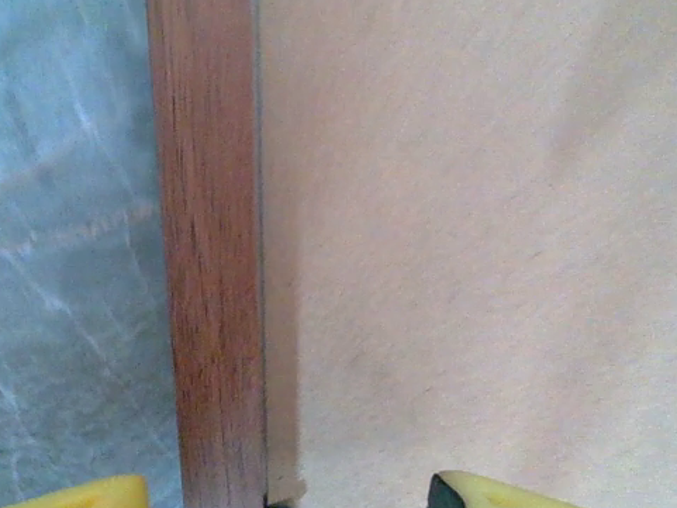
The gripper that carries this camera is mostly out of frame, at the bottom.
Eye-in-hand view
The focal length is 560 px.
To aim at the backing board at (500, 211), where should the TCP go, across and up or down?
=> Right: 0.041 m, then up: 0.040 m.
Along the gripper's forward direction, how far do the fingertips have left to the backing board at (500, 211)?
=> 0.036 m.
